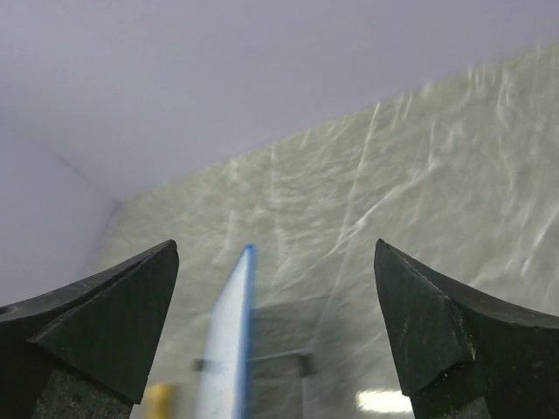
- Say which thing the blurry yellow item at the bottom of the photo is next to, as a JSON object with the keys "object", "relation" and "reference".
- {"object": "yellow item", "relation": "next to", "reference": "white object with a blue edge"}
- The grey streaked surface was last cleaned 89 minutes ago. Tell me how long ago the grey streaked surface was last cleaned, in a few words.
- 89 minutes ago
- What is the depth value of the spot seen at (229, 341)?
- Around 37.1 cm
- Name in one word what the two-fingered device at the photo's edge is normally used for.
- Grasping
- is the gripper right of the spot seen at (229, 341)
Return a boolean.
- True
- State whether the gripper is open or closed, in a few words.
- The gripper is open.
